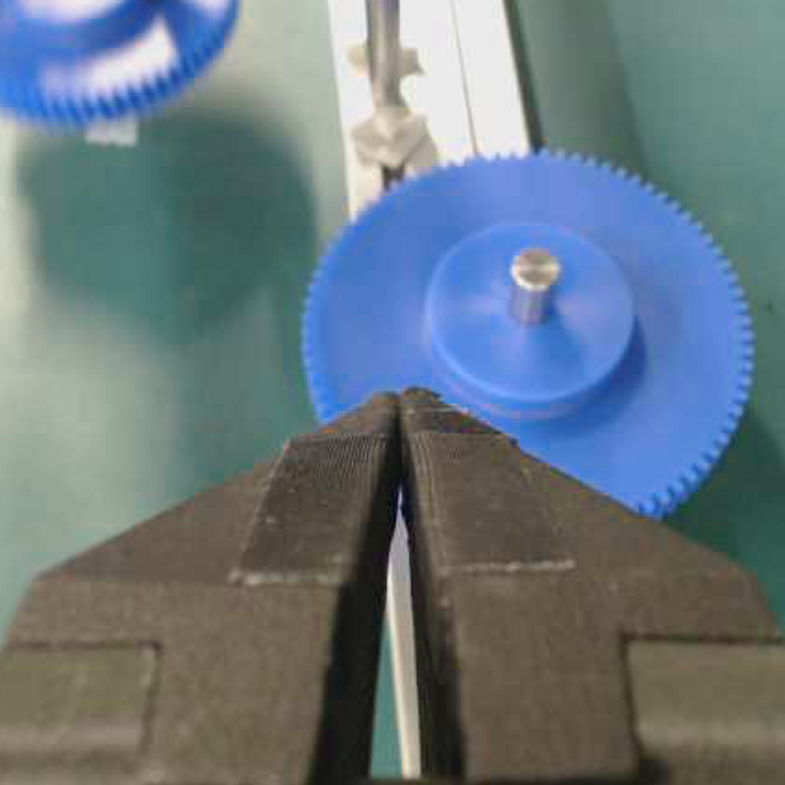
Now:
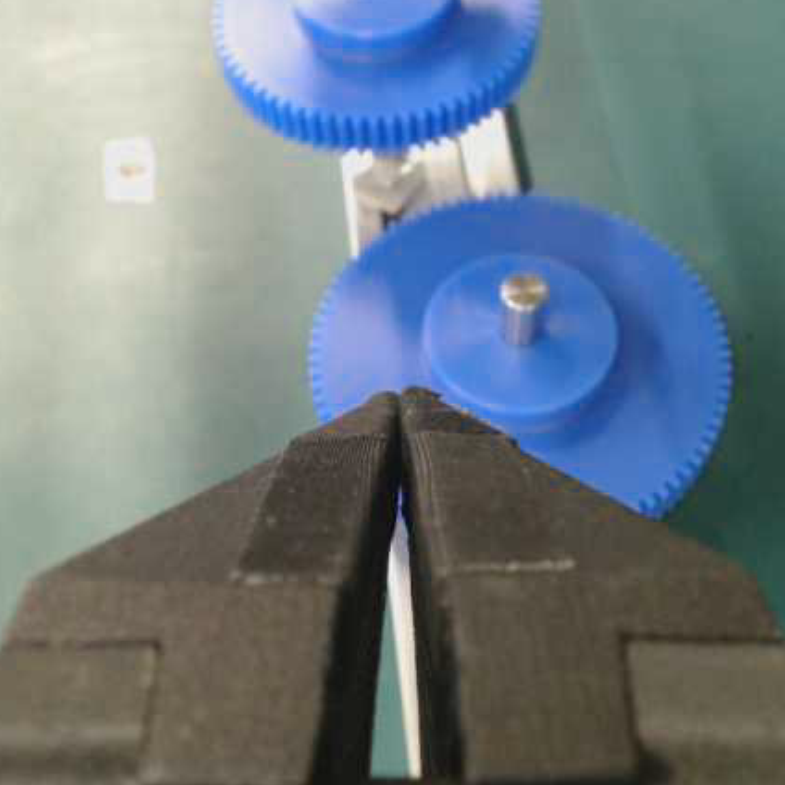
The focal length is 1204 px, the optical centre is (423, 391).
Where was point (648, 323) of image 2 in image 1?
[666, 300]
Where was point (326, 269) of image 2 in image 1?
[321, 223]
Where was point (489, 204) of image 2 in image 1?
[499, 163]
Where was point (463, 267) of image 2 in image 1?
[470, 237]
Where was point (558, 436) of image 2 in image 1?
[570, 423]
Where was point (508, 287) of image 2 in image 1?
[518, 264]
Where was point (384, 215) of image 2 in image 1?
[385, 171]
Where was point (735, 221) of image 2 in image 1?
[756, 180]
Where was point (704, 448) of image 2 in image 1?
[722, 439]
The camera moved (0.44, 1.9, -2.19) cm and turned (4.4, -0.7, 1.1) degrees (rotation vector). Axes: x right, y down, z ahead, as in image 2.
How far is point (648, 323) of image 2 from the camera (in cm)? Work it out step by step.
In image 1: (666, 300)
Lens distortion: small
With the camera's turn undone = (666, 300) rotated by (-4.4, 0.7, -1.1) degrees = (680, 388)
Parallax in y = 388 − 323 = 65 px
Pixels from centre = 388 − 391 = -3 px
Depth = (focal length × move down − pixels from centre × move ahead) / parallax = (1204 × 1.9 − (-3) × (-2.19)) / 65 = (2287.6 − 6.57) / 65 = 2281.03 / 65 = 35.1 cm
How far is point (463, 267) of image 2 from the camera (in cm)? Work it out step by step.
In image 1: (470, 237)
Lens distortion: small
With the camera's turn undone = (470, 237) rotated by (-4.4, 0.7, -1.1) degrees = (482, 329)
Parallax in y = 329 − 267 = 62 px
Pixels from centre = 329 − 391 = -62 px
Depth = (focal length × move down − pixels from centre × move ahead) / parallax = (1204 × 1.9 − (-62) × (-2.19)) / 62 = (2287.6 − 135.78) / 62 = 2151.82 / 62 = 34.7 cm
